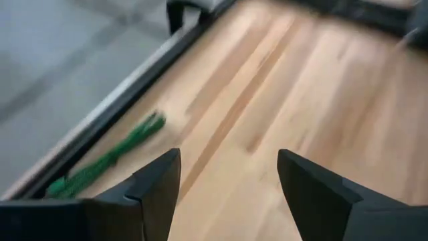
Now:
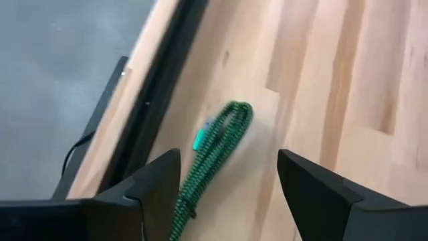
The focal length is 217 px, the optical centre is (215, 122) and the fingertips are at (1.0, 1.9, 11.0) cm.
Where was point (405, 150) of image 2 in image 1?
[257, 166]
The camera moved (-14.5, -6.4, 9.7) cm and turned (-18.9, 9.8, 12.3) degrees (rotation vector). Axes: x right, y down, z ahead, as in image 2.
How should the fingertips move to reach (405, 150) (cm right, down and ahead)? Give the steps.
In image 1: (257, 166)
Lens distortion: small
Without the rotation = (257, 166) rotated by (18.9, -9.8, -12.3) degrees = (220, 88)
Disparity in x = 220 − 405 = -185 px
Pixels from centre = 220 − 215 = 5 px
Depth = (focal length × move right − pixels from centre × move ahead) ÷ disparity = (217 × (-14.5) − 5 × 9.7) ÷ (-185) = (-3146.5 − 48.5) ÷ (-185) = -3195 ÷ (-185) = 17.3 cm
Right of the camera ≈ 15.4 cm
Down from the camera ≈ 2.3 cm
From the fingertips = (right, down, depth) − fingertips = (15.4, 2.3, 17.3) − (1.0, 1.9, 11.0) = (14.4, 0.4, 6.3) cm
Would the fingertips close on that exact spot? no
